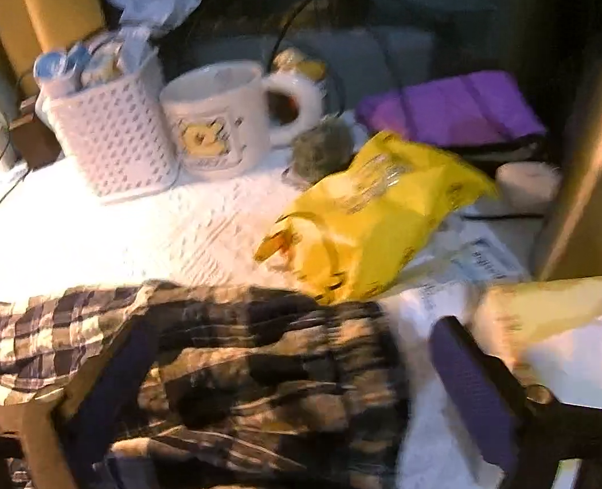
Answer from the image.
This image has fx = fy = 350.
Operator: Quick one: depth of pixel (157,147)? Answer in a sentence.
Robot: The camera is separated from pixel (157,147) by 27.6 centimeters.
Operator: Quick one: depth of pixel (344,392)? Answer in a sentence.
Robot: The camera is separated from pixel (344,392) by 10.7 centimeters.
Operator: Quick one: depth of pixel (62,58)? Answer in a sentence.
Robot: The camera is separated from pixel (62,58) by 20.3 centimeters.
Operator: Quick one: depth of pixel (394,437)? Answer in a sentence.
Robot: The camera is separated from pixel (394,437) by 10.7 centimeters.
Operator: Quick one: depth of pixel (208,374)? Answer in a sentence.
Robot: The camera is separated from pixel (208,374) by 12.1 centimeters.
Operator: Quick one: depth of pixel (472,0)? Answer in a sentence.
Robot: The camera is separated from pixel (472,0) by 34.7 centimeters.
